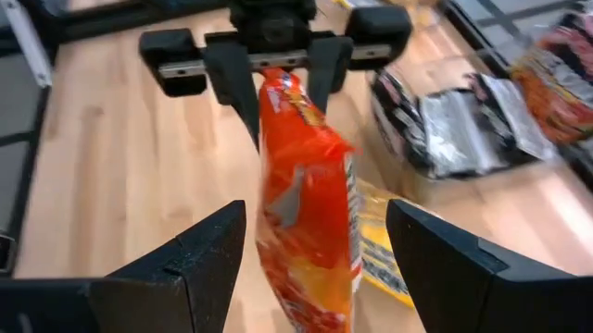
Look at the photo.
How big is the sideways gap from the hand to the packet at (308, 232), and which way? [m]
Left by 0.005 m.
